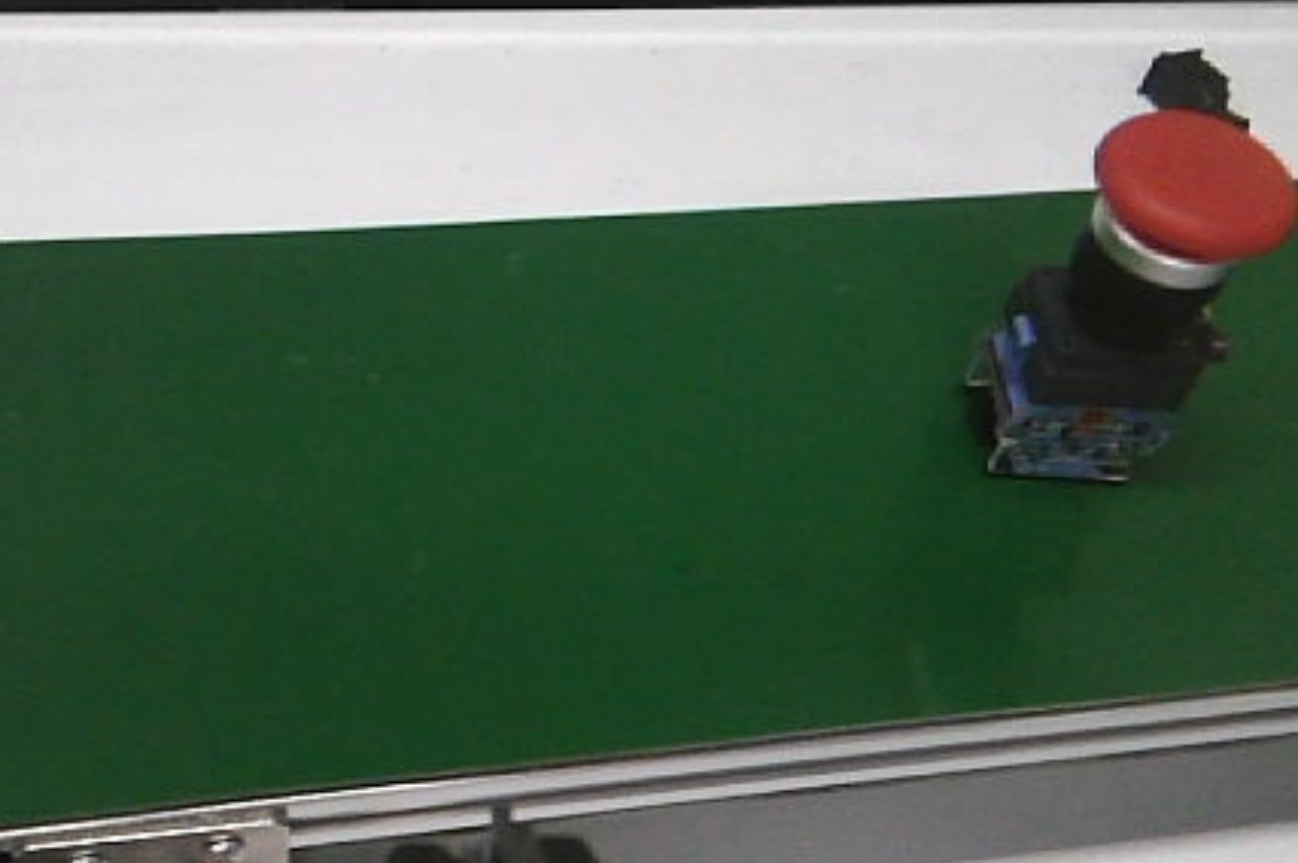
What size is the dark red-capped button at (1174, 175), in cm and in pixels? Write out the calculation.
True span ~ 3.8 cm
Opposite edges: (1102, 140), (1290, 233)
Span in the image = sqrt((1290 - 1102)**2 + (233 - 140)**2) = 210 px
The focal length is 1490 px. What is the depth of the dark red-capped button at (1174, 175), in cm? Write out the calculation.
Distance from the camera = focal length * true span / span in the image = 1490 * 3.8 / 210 = 27.0 cm
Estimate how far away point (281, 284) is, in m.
0.35
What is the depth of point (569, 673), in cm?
29.8
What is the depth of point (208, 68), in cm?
49.8
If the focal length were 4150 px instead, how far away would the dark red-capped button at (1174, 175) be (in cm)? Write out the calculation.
Distance from the camera = focal length * true span / span in the image = 4150 * 3.8 / 210 = 75.1 cm
